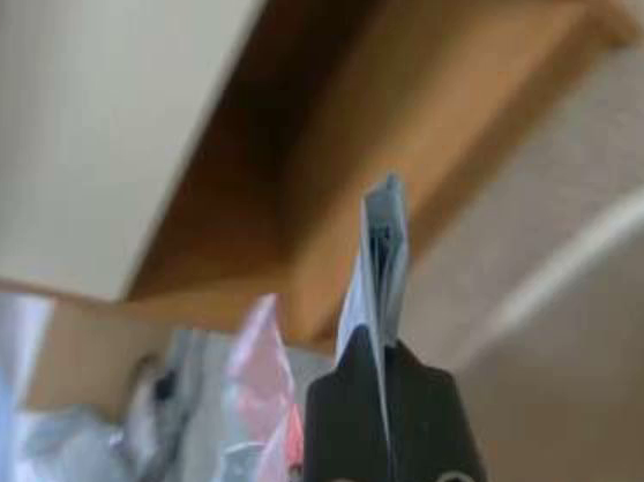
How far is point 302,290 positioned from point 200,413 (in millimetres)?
403

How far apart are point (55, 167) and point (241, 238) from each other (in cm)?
25.2

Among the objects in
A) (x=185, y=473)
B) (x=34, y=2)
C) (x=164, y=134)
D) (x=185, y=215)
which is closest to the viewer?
(x=34, y=2)

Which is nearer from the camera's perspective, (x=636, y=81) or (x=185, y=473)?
(x=636, y=81)

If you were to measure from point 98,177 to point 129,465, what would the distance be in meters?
0.776

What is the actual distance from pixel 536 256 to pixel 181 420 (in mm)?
713

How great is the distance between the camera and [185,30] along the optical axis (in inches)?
14.23

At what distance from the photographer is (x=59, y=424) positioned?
1.138m

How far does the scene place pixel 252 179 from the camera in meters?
0.688

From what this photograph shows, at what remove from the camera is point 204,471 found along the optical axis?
0.916 m

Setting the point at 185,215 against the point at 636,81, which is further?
the point at 185,215

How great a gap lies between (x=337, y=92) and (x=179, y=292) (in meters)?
0.240

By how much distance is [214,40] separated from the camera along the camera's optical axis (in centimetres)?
37.2

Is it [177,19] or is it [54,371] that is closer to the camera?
[177,19]

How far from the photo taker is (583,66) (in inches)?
18.40

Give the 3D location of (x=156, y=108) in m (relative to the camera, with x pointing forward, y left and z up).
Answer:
(0.393, 0.113, 0.067)

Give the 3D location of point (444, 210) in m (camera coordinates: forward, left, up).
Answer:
(0.547, -0.119, 0.022)

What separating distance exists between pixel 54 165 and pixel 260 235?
0.279m

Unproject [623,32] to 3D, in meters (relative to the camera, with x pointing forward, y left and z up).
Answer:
(0.432, -0.229, 0.118)

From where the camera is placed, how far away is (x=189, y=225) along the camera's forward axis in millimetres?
594

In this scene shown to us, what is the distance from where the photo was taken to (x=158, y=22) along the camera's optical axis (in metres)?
0.352

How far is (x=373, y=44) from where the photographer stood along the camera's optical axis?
596 millimetres

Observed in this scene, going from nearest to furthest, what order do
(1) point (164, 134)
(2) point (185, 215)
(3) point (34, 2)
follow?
1. (3) point (34, 2)
2. (1) point (164, 134)
3. (2) point (185, 215)
